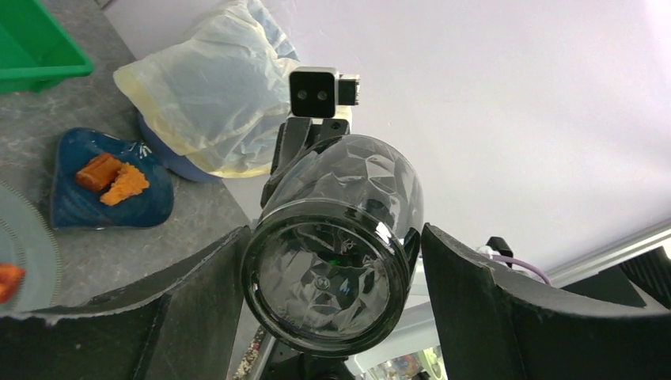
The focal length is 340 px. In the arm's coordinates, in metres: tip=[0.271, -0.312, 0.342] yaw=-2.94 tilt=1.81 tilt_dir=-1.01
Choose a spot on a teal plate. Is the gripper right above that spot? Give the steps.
Teal plate: at (28, 248)
Spot straight below the gripper: below the image
Error right in the image ~ -0.080 m
Error up in the image ~ 0.148 m
Image right, in the arm's axes = (cos(yaw), sin(yaw)) = (cos(-2.94), sin(-2.94)) = (-0.980, -0.200)
Image up, in the arm's axes = (-sin(yaw), cos(yaw)) = (0.200, -0.980)
Move = error right * image right + error up * image up = -0.080 * (-0.980, -0.200) + 0.148 * (0.200, -0.980) = (0.108, -0.129) m
Target = tip + move = (0.271, -0.312) + (0.108, -0.129) = (0.379, -0.441) m
Distance to move = sqrt(0.108**2 + (-0.129)**2) = 0.168 m
Lined up (within 0.02 m)? 0.168 >= 0.02, so no
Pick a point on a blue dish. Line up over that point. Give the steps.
Blue dish: at (143, 211)
Spot straight below the gripper: below the image
Error right in the image ~ -0.032 m
Error up in the image ~ 0.295 m
Image right, in the arm's axes = (cos(yaw), sin(yaw)) = (cos(-2.94), sin(-2.94)) = (-0.980, -0.200)
Image up, in the arm's axes = (-sin(yaw), cos(yaw)) = (0.200, -0.980)
Move = error right * image right + error up * image up = -0.032 * (-0.980, -0.200) + 0.295 * (0.200, -0.980) = (0.090, -0.283) m
Target = tip + move = (0.271, -0.312) + (0.090, -0.283) = (0.361, -0.595) m
Distance to move = sqrt(0.090**2 + (-0.283)**2) = 0.297 m
Lined up before the move (within 0.02 m)? 0.297 >= 0.02, so no
